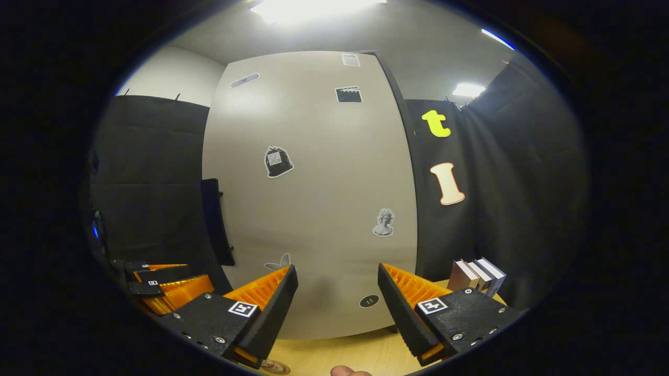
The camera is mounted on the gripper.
Measured from the camera, the farther of the spot at pixel [458, 240] and the spot at pixel [254, 298] is the spot at pixel [458, 240].
Measured in 3D, the distance from the spot at pixel [257, 260] to the spot at pixel [393, 297] is 9.7 in.
As for the spot at pixel [391, 307] and the spot at pixel [325, 129], the farther away is the spot at pixel [325, 129].
The photo places the spot at pixel [343, 177] at a depth of 10.8 in.
Checking the spot at pixel [257, 260] against the spot at pixel [393, 297], the one with less depth is the spot at pixel [393, 297].
A straight line from the spot at pixel [325, 129] to the spot at pixel [343, 177] would be 3.9 in long.
The distance separating the spot at pixel [391, 307] and the spot at pixel [254, 298] is roughly 3.9 in.
